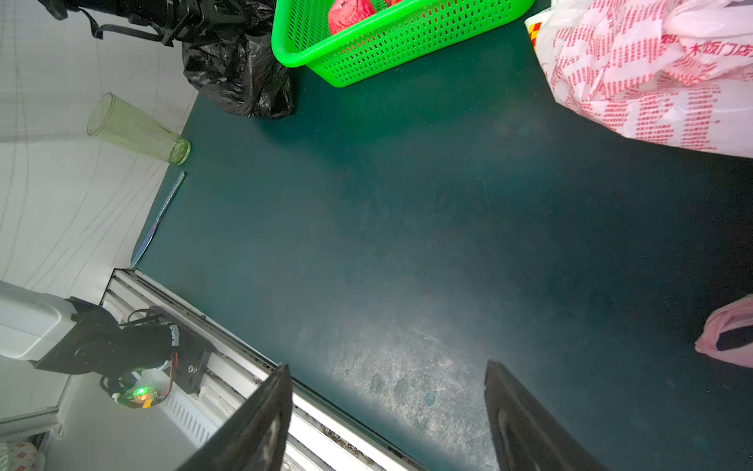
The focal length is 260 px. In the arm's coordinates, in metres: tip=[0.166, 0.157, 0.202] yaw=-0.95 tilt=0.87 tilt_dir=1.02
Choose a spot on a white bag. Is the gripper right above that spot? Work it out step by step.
White bag: at (647, 66)
Where the gripper would land: (464, 347)
Offset right in the picture ≈ 0.161 m
Offset up in the picture ≈ 0.193 m
Picture right, in the arm's axes = (cos(yaw), sin(yaw)) = (cos(-0.95), sin(-0.95)) = (0.582, -0.813)
Picture up, in the arm's axes = (-sin(yaw), cos(yaw)) = (0.813, 0.582)
Move = offset right · picture right + offset up · picture up = 0.161 · (0.582, -0.813) + 0.193 · (0.813, 0.582) = (0.251, -0.019) m
New position = tip + move = (0.166, 0.157) + (0.251, -0.019) = (0.417, 0.138) m
Length of the move = √(0.251² + (-0.019)²) = 0.252 m
Lined up (within 0.02 m)? 0.252 ≥ 0.02, so no
